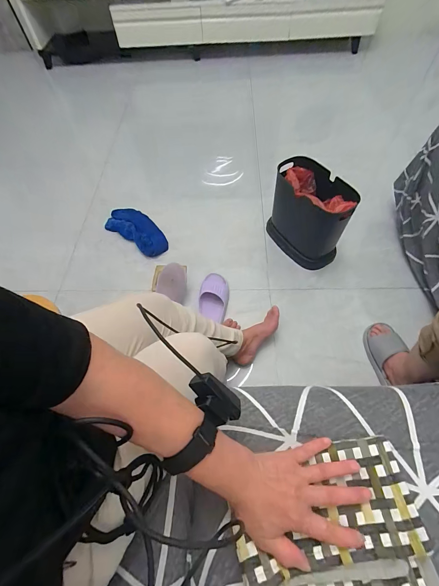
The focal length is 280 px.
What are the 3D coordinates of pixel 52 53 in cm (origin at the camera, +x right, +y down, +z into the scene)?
(-115.2, -165.4, 192.2)

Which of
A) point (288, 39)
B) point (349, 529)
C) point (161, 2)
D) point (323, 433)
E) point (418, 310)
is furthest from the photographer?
point (288, 39)

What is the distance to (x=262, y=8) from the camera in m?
1.89

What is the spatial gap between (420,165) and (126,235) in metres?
1.15

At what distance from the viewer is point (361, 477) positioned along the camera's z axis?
358mm

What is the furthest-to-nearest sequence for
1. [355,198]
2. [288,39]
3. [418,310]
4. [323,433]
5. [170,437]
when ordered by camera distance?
[288,39] → [418,310] → [355,198] → [323,433] → [170,437]

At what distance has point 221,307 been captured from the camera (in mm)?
980

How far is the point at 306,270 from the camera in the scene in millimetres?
1086

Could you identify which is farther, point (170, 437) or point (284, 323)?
point (284, 323)

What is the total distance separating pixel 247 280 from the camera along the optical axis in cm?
113.8

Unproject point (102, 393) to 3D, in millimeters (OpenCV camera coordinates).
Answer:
(-108, 92, 256)

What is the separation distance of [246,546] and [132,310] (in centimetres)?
39.4

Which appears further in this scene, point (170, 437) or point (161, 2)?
point (161, 2)

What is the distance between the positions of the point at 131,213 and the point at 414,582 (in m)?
1.31

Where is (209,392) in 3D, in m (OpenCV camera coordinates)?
(-0.011, 0.117, 0.329)

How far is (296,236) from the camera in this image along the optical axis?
1.11 meters

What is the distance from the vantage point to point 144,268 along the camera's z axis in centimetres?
108.6

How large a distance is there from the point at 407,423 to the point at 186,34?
7.961ft

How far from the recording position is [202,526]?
0.39 m

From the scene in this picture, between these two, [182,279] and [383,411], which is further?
[182,279]

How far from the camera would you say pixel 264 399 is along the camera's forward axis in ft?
1.45

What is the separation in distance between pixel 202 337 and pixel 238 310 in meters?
0.50

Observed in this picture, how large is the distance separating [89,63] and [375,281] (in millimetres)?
2220
